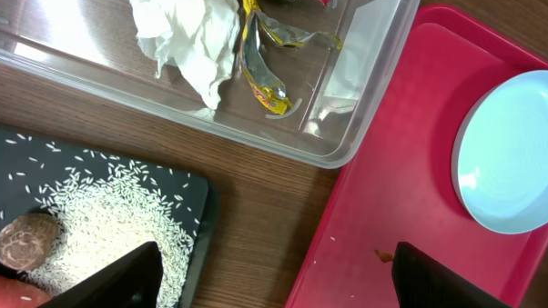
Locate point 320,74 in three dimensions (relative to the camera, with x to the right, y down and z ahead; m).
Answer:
(0.045, -0.076, 0.281)

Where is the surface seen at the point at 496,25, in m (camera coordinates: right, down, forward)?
(0.238, -0.137, 0.307)

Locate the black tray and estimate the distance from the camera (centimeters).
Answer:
(193, 188), 27.0 centimeters

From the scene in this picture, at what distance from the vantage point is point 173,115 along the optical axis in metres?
0.172

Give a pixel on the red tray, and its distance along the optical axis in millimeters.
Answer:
[398, 170], 314 millimeters

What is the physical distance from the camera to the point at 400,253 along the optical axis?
91mm

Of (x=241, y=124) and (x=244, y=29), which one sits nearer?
(x=244, y=29)

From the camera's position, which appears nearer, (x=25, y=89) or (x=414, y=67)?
(x=25, y=89)

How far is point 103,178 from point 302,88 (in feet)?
0.635

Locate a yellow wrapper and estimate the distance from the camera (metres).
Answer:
(260, 74), 0.248 metres

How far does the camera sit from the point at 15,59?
15.2cm

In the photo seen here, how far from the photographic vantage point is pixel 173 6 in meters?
0.218

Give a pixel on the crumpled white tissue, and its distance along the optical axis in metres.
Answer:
(188, 34), 0.228 metres

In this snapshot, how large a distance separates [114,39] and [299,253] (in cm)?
26.5

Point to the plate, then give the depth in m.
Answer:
[516, 152], 0.335 m

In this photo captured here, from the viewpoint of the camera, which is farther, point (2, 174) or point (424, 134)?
point (424, 134)

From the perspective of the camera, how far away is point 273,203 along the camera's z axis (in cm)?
29.7

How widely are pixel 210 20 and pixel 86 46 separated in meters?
0.105

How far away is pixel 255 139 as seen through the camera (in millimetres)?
185

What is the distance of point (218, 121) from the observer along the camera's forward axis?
0.269 m

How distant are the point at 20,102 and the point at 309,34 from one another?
0.783 ft

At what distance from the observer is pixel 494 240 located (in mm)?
357
